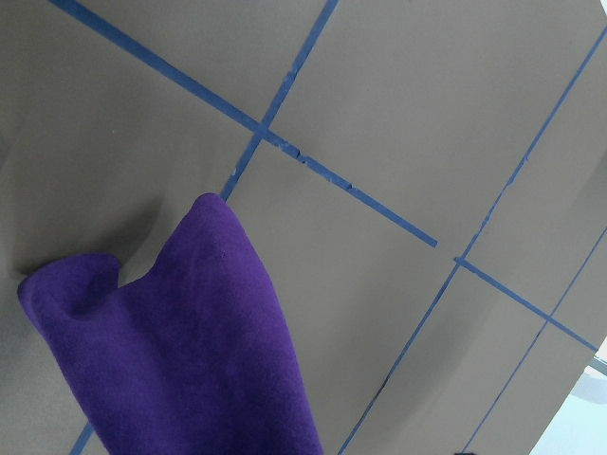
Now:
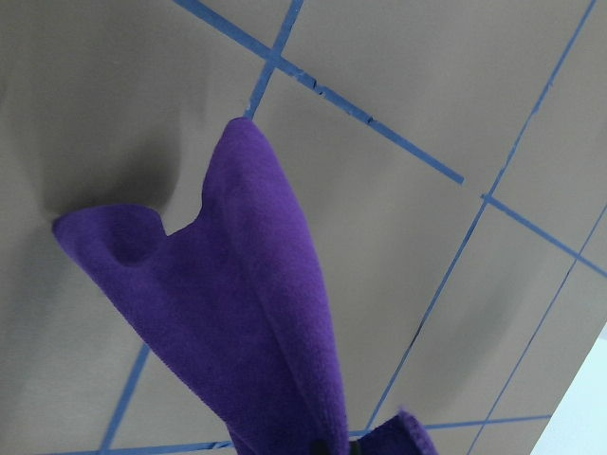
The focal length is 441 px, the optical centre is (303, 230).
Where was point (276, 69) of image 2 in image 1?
[263, 140]
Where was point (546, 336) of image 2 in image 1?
[514, 392]
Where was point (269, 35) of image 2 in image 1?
[259, 111]
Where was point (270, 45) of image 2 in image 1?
[259, 120]
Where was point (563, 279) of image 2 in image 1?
[533, 339]
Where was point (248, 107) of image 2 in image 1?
[233, 173]
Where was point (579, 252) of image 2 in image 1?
[549, 315]
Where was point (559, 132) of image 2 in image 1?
[532, 203]
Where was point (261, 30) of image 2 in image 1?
[251, 106]
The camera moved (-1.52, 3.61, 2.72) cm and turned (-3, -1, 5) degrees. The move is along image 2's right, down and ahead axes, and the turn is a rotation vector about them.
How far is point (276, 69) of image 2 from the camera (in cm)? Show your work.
Match in image 1: (263, 140)
Lens distortion: small
With the camera's turn undone = (263, 140) rotated by (3, 1, -5) degrees = (262, 119)
Shift in y = 119 − 69 = 50 px
Pixels from centre = 119 − 230 = -111 px
Depth = (focal length × move down − pixels from centre × move ahead) / shift = (441 × 3.61 − (-111) × 2.72) / 50 = (1592.01 − (-301.92)) / 50 = 1893.93 / 50 = 37.9 cm
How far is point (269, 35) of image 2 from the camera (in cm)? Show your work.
Match in image 1: (259, 111)
Lens distortion: small
With the camera's turn undone = (259, 111) rotated by (3, 1, -5) degrees = (255, 90)
Shift in y = 90 − 35 = 55 px
Pixels from centre = 90 − 230 = -140 px
Depth = (focal length × move down − pixels from centre × move ahead) / shift = (441 × 3.61 − (-140) × 2.72) / 55 = (1592.01 − (-380.8)) / 55 = 1972.81 / 55 = 35.9 cm
